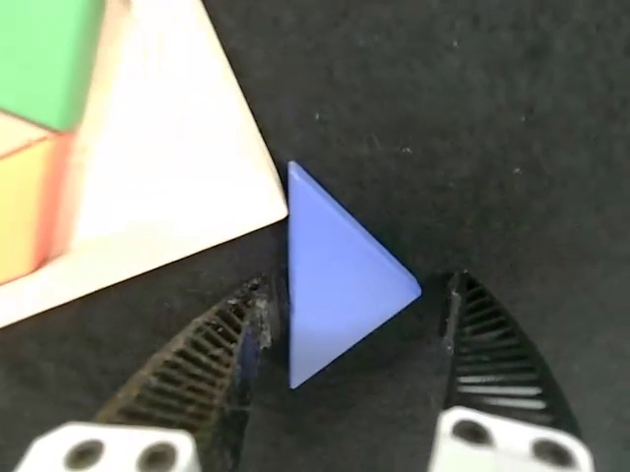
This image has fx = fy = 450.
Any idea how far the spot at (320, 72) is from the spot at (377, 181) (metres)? Just about 0.031 m.
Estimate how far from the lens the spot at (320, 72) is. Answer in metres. I'd estimate 0.103 m.
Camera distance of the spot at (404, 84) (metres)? 0.106 m, roughly.
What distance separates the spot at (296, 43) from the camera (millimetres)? I'd say 100 mm.
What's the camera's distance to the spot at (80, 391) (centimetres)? The spot at (80, 391) sits about 13.9 cm away.
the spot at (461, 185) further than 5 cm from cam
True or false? true
